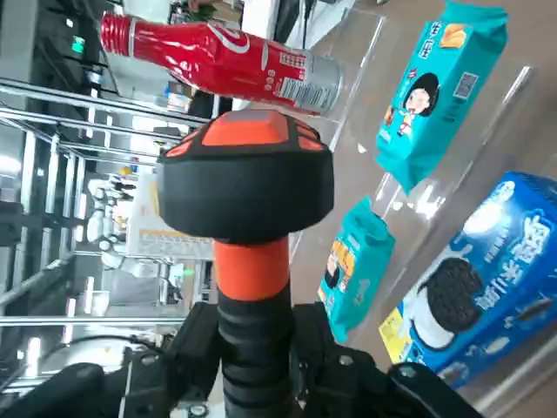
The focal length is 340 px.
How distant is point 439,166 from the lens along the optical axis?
36.9cm

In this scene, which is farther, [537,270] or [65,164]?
[65,164]

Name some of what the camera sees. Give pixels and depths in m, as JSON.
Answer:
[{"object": "bottled Coca-Cola", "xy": [218, 59], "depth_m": 0.251}, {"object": "barcode scanner", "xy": [248, 226], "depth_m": 0.089}]

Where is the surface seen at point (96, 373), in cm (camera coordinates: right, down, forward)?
(-5.3, 4.6, 9.5)

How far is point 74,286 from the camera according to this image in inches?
195.15

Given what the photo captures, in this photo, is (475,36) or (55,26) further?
(55,26)

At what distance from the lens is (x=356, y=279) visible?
0.28 m

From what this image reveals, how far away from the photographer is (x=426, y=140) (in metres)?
0.23

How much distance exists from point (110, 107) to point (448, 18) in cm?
152.7

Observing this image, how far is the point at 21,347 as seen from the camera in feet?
14.77

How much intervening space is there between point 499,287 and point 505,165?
0.463ft

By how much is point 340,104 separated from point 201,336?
0.23 meters

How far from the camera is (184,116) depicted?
1.50 meters

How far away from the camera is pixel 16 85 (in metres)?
1.30

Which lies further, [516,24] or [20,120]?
[20,120]

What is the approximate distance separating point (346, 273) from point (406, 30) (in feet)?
1.15

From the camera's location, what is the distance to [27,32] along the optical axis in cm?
476.1

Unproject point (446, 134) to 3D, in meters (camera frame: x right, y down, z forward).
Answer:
(0.114, -0.054, 0.231)
